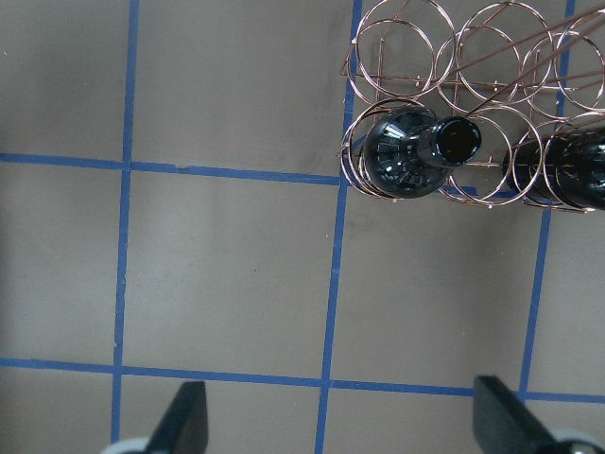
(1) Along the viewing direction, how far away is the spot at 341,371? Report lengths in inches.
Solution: 20.5 inches
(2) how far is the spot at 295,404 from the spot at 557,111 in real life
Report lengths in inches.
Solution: 18.0 inches
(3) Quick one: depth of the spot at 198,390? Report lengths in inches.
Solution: 5.4 inches
